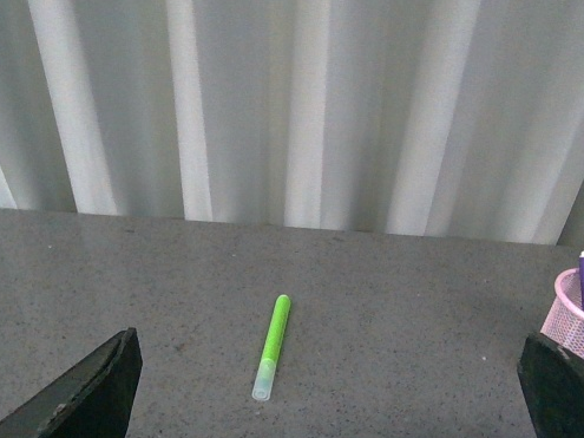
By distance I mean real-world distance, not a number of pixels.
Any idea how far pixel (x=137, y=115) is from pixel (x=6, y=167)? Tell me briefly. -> Around 7.8 in, point to point.
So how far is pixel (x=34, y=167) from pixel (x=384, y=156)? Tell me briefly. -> Somewhere around 19.7 in.
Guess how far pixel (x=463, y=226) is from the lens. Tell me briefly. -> I'd estimate 27.6 in.
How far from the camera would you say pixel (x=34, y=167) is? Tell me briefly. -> Close to 26.8 in.
